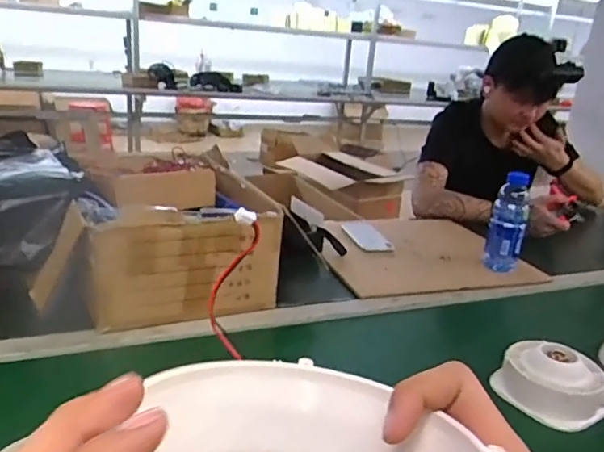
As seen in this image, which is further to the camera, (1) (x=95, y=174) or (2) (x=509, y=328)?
(2) (x=509, y=328)

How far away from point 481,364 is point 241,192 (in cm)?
100.2

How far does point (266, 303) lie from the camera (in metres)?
0.914

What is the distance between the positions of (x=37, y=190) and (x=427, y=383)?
0.733 m

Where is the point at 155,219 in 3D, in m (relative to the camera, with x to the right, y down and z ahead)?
(-0.208, -0.010, 0.781)

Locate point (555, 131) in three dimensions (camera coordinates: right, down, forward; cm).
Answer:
(70.1, -26.0, 151.8)

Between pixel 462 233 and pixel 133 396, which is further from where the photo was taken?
pixel 462 233

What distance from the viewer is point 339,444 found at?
245mm

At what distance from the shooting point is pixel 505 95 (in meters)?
1.456

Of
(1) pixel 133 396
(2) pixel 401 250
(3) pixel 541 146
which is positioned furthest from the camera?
(3) pixel 541 146

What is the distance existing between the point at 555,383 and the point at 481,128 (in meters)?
1.050

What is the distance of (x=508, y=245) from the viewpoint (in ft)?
3.659

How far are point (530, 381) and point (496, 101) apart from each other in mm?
956

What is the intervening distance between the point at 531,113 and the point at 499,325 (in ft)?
1.914

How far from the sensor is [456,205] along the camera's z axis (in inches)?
56.10

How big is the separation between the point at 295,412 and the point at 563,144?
1481mm

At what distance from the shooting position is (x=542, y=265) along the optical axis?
3.836 ft

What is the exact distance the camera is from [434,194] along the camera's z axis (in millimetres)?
1462

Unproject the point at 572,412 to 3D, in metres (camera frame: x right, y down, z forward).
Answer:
(0.349, 0.240, 0.711)

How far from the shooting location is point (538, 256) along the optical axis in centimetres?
115.8

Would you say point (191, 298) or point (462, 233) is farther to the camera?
point (462, 233)

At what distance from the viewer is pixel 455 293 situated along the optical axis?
3.247ft

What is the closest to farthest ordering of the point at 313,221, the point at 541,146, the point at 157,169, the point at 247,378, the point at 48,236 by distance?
the point at 247,378
the point at 48,236
the point at 157,169
the point at 313,221
the point at 541,146
